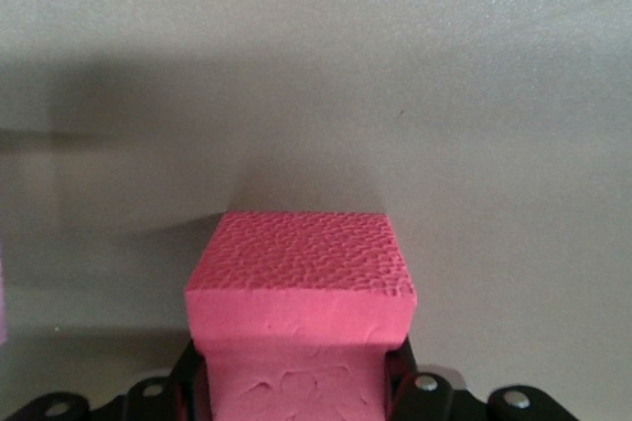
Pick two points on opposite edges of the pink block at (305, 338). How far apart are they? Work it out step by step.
Physical size ≈ 5.3 cm
Endpoints: (193, 338), (403, 338)
Size in the image = 403 − 193 = 210 px
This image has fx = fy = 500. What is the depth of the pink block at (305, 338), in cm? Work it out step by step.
Depth = focal length × physical size ÷ size in the image = 500 × 5.3 ÷ 210 = 12.6 cm
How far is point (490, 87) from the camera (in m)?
0.174
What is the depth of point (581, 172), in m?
0.183
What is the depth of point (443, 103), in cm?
17.5
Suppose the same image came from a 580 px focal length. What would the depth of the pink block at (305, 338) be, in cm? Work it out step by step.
Depth = focal length × physical size ÷ size in the image = 580 × 5.3 ÷ 210 = 14.6 cm
